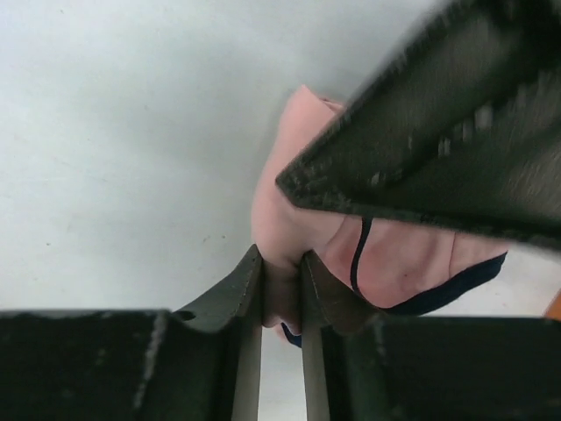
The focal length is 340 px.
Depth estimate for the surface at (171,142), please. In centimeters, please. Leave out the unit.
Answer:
13.6
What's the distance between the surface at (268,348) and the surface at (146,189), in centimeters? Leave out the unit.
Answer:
10.6
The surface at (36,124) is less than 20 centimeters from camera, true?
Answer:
Yes
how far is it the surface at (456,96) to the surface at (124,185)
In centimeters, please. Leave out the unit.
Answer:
11.8
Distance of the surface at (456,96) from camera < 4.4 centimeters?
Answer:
No
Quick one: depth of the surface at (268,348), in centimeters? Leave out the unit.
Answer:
18.5
